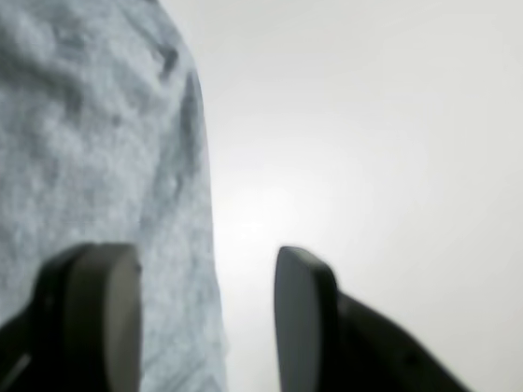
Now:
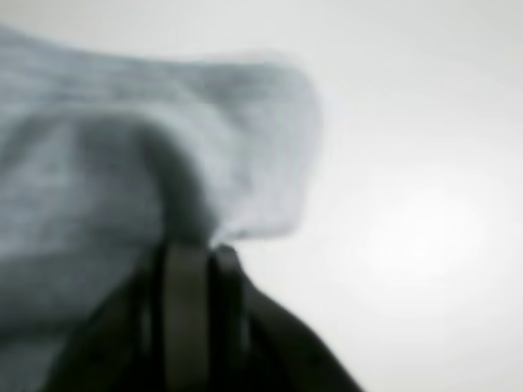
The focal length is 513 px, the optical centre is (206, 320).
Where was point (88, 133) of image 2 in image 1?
out of view
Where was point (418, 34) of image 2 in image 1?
out of view
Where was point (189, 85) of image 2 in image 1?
out of view
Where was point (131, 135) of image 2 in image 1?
out of view
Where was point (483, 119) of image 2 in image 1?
out of view
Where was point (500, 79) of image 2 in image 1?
out of view
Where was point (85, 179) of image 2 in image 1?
out of view
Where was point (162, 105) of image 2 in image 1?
out of view
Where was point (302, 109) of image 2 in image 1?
out of view
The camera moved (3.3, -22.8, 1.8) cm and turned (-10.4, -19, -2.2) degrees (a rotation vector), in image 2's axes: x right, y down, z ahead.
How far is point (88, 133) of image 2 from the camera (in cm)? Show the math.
Match in image 1: out of view, so can't triangulate
Estimated depth ≈ 13.8 cm
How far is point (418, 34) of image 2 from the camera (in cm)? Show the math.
Match in image 1: out of view, so can't triangulate
Estimated depth ≈ 18.9 cm
